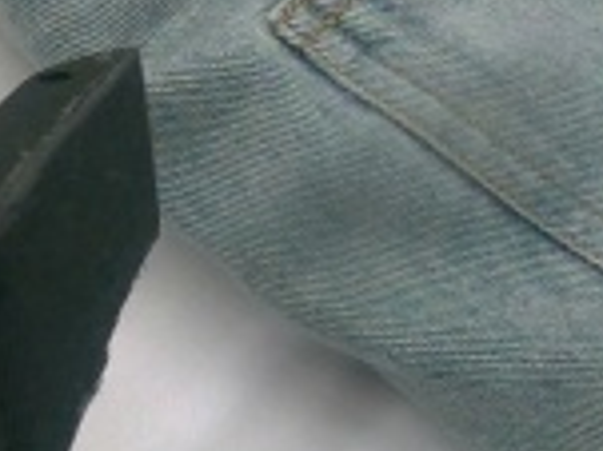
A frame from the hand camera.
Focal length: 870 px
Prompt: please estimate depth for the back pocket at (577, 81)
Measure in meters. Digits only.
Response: 0.151

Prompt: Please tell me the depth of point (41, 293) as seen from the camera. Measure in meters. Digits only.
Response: 0.083

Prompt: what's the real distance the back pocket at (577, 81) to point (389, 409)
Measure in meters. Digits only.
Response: 0.072

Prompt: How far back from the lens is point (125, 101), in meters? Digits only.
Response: 0.100

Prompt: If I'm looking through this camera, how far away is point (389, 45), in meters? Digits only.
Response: 0.151

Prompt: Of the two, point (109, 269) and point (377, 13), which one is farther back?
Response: point (377, 13)

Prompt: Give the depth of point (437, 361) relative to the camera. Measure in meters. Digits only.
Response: 0.148

